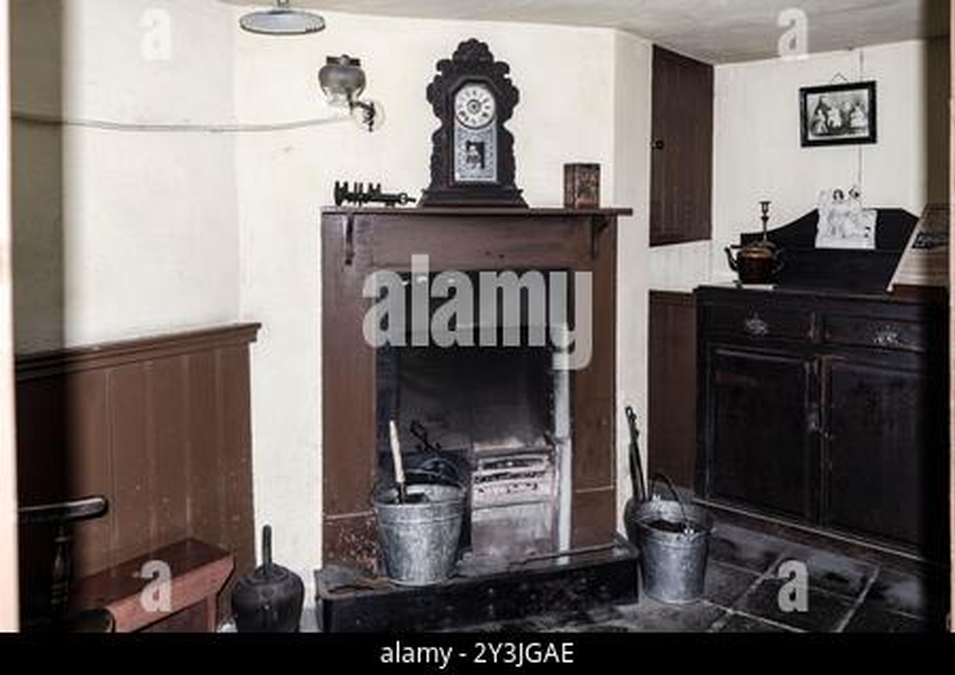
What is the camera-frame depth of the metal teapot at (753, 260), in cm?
375.8
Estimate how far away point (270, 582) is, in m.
2.771
